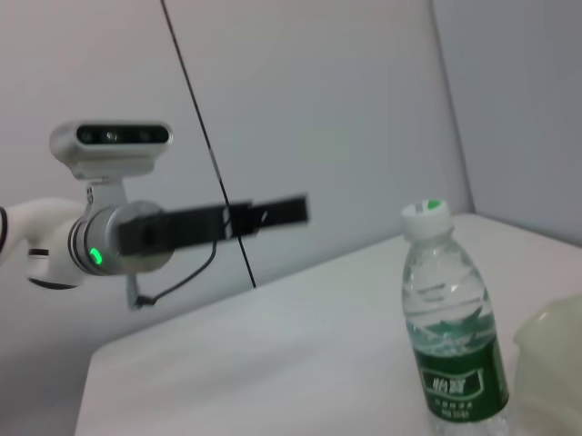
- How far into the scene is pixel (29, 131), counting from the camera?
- 67.6 centimeters.
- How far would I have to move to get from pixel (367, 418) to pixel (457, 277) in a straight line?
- 16.4 centimeters.
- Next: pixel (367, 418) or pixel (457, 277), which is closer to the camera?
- Pixel (457, 277).
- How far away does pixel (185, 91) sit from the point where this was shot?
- 72.1 centimeters.
